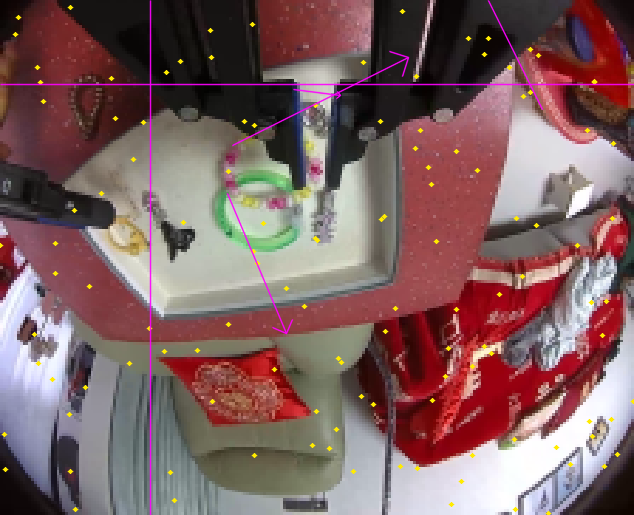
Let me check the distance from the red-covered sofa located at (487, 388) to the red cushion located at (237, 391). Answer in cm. 118.6
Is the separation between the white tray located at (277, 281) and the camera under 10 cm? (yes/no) No
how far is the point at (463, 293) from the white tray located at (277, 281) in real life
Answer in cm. 65.4
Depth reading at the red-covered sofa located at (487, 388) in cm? 85.8
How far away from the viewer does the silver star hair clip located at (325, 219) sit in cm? 21.3
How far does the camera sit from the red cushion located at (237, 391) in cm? 63.0
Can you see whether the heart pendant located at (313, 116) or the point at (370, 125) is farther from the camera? heart pendant located at (313, 116)
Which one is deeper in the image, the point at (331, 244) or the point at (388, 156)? point at (331, 244)
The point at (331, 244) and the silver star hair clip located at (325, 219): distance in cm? 3.8
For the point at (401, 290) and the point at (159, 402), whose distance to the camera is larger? point at (159, 402)
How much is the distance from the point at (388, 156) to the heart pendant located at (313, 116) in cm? 6.0
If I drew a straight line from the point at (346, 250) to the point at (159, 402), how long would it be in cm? 119.9
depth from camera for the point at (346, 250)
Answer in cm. 25.0
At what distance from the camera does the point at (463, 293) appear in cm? 65.8
